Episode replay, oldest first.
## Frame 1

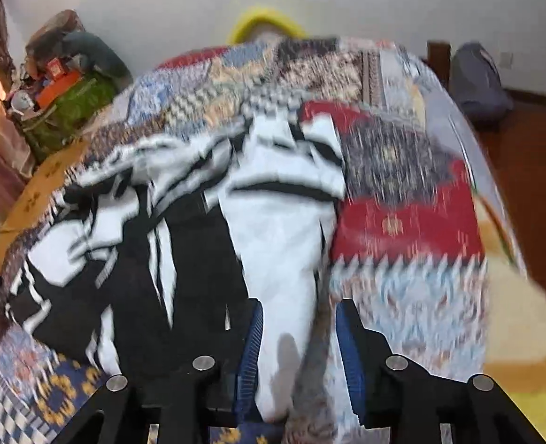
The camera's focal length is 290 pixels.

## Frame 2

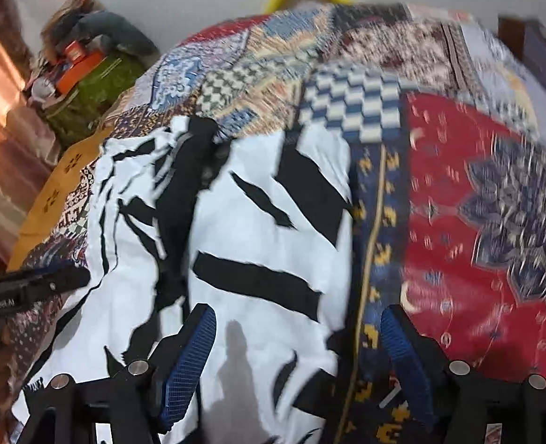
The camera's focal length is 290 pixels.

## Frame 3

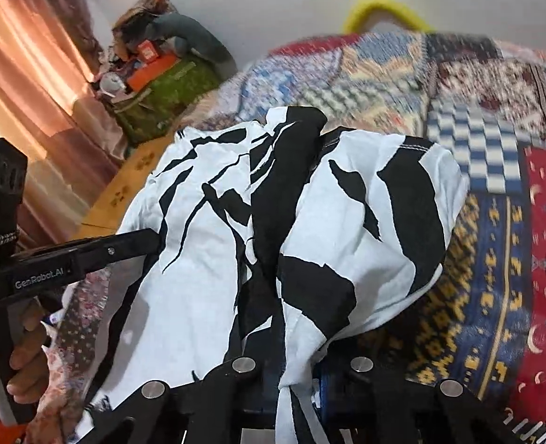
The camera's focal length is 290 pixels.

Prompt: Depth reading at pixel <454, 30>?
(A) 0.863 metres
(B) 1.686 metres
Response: A

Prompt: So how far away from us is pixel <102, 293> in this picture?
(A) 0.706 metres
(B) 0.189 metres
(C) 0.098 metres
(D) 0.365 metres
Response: D

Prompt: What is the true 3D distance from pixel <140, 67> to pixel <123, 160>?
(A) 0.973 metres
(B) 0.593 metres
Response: B

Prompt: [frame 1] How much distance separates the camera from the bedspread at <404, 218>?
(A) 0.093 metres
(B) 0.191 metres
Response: B

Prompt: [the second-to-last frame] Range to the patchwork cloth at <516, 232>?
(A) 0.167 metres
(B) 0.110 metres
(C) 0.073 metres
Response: B

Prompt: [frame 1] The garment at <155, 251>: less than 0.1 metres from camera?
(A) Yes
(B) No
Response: B

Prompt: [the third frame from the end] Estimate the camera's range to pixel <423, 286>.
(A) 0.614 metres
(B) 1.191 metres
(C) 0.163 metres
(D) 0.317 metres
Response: C

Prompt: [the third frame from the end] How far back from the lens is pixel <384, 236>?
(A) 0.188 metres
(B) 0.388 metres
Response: A

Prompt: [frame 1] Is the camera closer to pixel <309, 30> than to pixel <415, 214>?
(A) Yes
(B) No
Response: B

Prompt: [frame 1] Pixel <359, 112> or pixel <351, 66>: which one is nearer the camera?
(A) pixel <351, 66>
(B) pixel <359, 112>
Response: B

